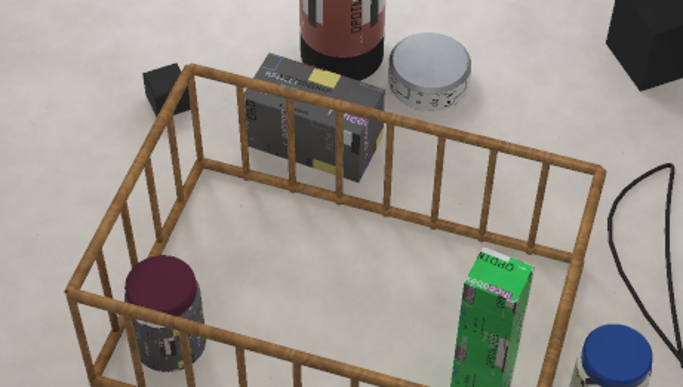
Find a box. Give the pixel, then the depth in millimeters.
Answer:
(654,30), 1397 millimeters

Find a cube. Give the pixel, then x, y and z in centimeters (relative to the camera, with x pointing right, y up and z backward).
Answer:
(160, 88), at (-18.0, 10.5, -141.3)

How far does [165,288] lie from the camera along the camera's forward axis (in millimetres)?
1194

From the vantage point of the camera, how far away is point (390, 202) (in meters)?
1.348

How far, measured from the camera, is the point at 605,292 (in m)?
1.310

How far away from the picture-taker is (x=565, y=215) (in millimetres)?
1365

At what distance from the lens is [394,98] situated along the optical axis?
4.775ft

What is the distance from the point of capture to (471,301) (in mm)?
1107

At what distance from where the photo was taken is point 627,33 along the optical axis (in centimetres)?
144.9

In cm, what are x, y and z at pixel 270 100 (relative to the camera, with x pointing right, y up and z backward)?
(-6.8, 8.9, -135.6)

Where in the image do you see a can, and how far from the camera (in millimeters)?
(428,71), 1431 millimeters

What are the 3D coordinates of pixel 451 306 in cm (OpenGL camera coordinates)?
(10.1, -10.4, -130.1)

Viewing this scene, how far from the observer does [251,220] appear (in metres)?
1.360
